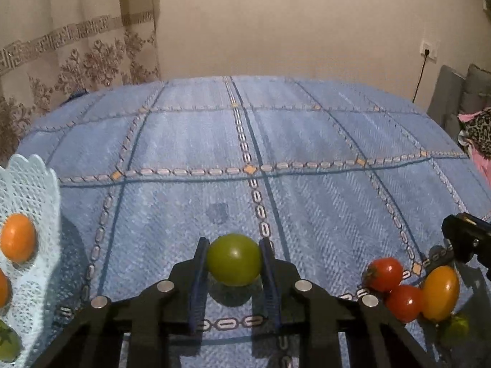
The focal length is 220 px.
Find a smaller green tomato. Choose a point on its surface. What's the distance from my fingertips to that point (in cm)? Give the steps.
Where the fingertips would meet: at (232, 247), depth ≈ 13.1 cm
Smaller green tomato: at (233, 256), depth ≈ 10.1 cm
Ahead = object depth - fingertip depth = 10.1 - 13.1 = -3.0 cm
Right of the fingertips ≈ 0.1 cm
Down from the fingertips ≈ -0.4 cm
Total distance = √(ahead² + right² + down²) = √((-3.0)² + 0.1² + (-0.4)²) = 3.0 cm
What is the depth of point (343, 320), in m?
0.06
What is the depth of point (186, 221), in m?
0.16
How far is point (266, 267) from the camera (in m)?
0.09
